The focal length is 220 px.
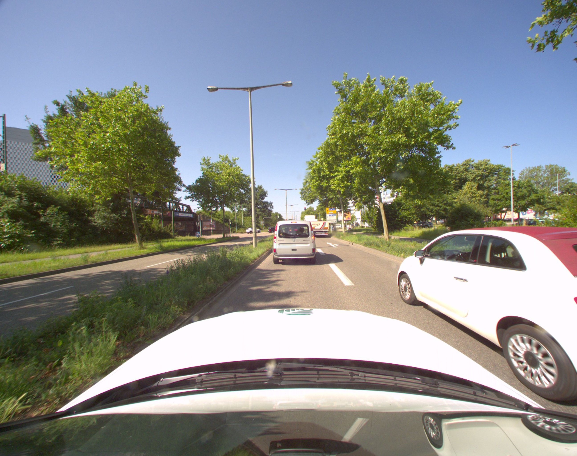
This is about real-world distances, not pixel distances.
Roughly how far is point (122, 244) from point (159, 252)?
1510 cm

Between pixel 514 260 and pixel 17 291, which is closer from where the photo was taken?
pixel 514 260

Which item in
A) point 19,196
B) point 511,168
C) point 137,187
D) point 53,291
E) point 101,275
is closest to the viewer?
point 53,291

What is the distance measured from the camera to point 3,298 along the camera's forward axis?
5.34 meters

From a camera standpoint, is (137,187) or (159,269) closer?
(159,269)

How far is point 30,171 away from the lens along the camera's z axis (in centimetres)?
6542

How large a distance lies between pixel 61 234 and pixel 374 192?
29098 mm

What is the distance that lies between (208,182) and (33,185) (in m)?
16.6

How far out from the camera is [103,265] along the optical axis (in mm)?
10431

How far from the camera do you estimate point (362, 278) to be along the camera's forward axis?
634 cm

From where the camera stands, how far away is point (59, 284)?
6.69 meters

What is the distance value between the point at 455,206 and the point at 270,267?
1933 centimetres

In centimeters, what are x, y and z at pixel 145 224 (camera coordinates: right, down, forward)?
(-2247, -37, 3306)

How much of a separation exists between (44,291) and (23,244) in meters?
17.8

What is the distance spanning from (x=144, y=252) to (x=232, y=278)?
11.5 metres

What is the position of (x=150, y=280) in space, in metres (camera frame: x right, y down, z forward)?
(-3.26, 1.23, 4.96)

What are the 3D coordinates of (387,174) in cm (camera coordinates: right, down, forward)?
(605, -327, 1374)

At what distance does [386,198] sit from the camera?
168ft

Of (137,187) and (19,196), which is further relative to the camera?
(19,196)

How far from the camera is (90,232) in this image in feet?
81.9

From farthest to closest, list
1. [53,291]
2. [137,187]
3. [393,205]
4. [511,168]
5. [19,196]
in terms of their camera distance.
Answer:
[511,168]
[393,205]
[19,196]
[137,187]
[53,291]

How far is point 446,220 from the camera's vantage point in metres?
19.9

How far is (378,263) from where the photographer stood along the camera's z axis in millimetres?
8790
